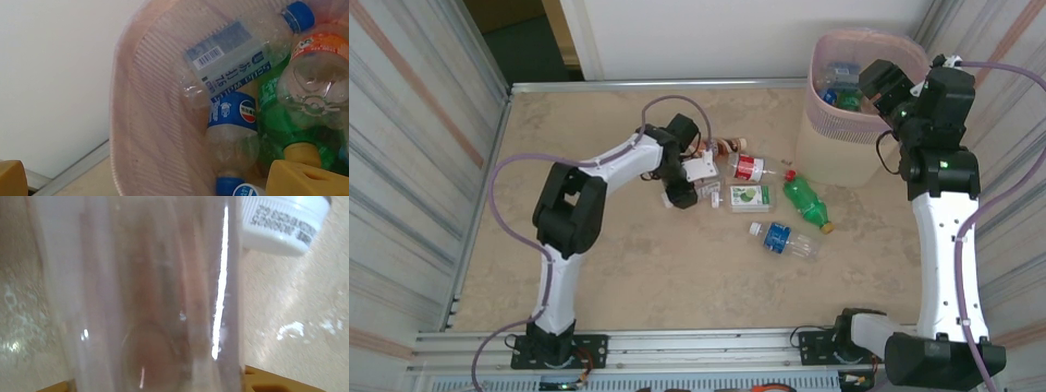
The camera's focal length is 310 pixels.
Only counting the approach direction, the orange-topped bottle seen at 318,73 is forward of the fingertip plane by 16.5 centimetres.
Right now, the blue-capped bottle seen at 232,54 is 26.4 centimetres from the gripper tips.
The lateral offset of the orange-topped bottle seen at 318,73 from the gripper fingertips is 14.8 centimetres to the right.
